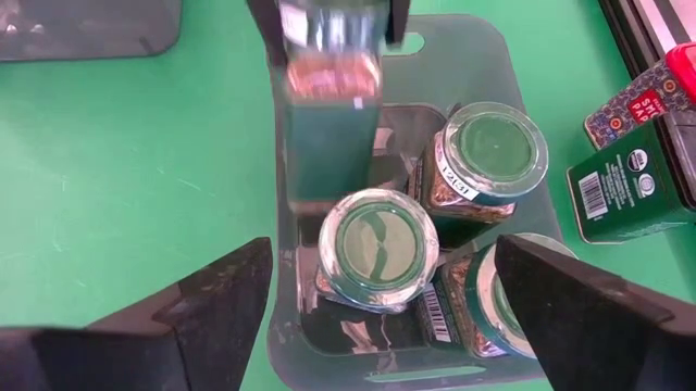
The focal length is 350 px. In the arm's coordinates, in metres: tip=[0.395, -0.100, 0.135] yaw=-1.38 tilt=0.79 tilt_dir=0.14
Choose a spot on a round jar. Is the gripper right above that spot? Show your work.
Round jar: pixel (492, 314)
Going straight down, the gripper lands at: (371, 270)
Error right in the image ≈ 0.042 m
Error up in the image ≈ -0.015 m
Image right, in the arm's axes = (cos(yaw), sin(yaw)) = (cos(-1.38), sin(-1.38)) = (0.190, -0.982)
Image up, in the arm's axes = (-sin(yaw), cos(yaw)) = (0.982, 0.190)
Move = error right · image right + error up · image up = 0.042 · (0.190, -0.982) + (-0.015) · (0.982, 0.190) = (-0.007, -0.044) m
Goal = tip + move = (0.395, -0.100) + (-0.007, -0.044) = (0.388, -0.144) m
Length of the move = √((-0.007)² + (-0.044)²) = 0.045 m
Lined up (within 0.02 m)? 0.045 ≥ 0.02, so no
